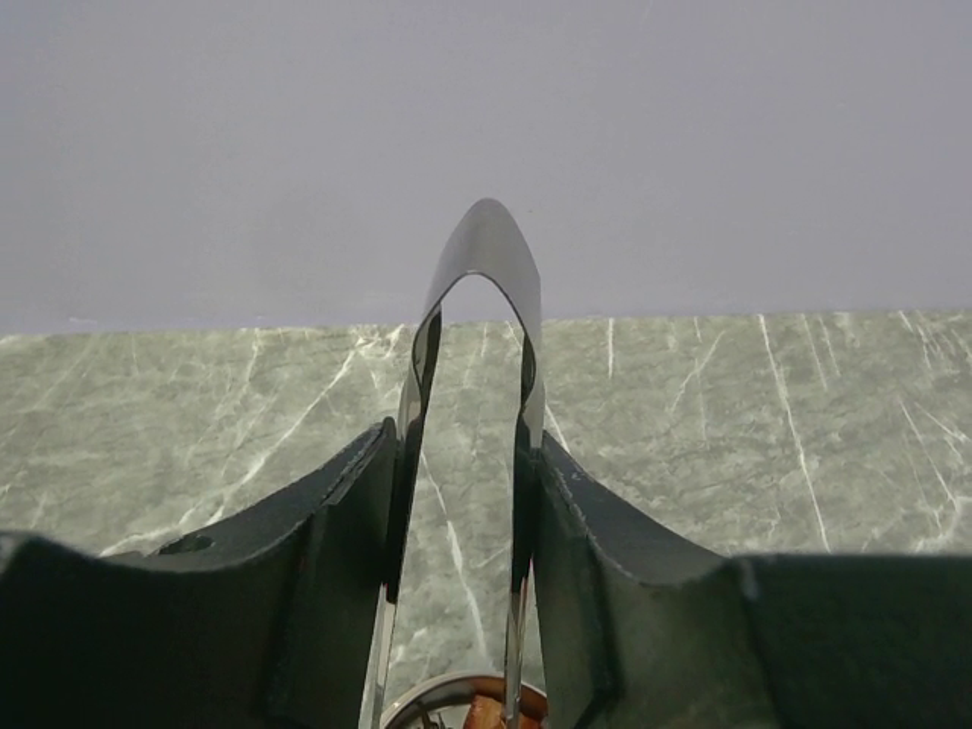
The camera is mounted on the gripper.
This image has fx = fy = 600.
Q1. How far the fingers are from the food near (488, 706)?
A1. It measures 19.5 cm.

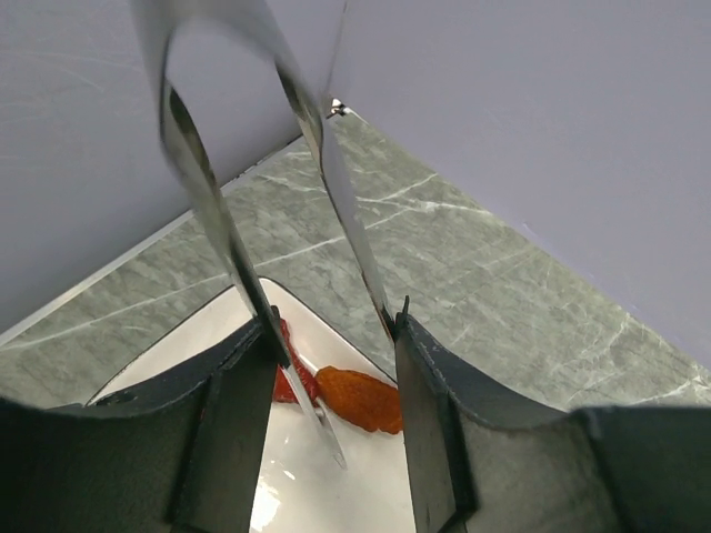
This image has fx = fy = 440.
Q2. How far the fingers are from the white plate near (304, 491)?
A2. It measures 16.3 cm.

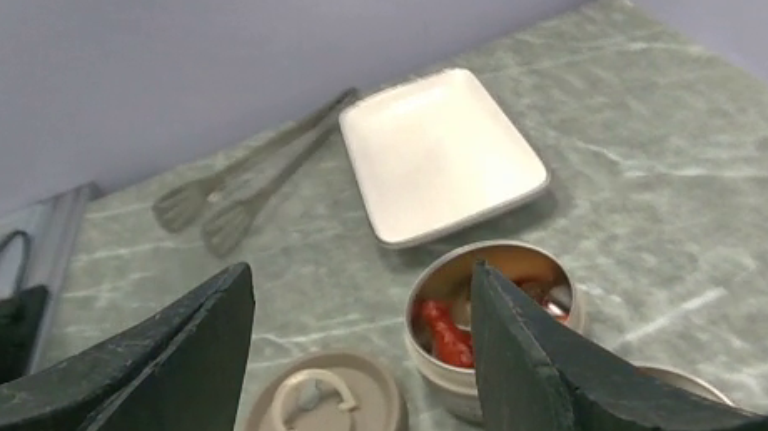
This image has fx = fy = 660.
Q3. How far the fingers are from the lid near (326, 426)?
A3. It measures 30.9 cm.

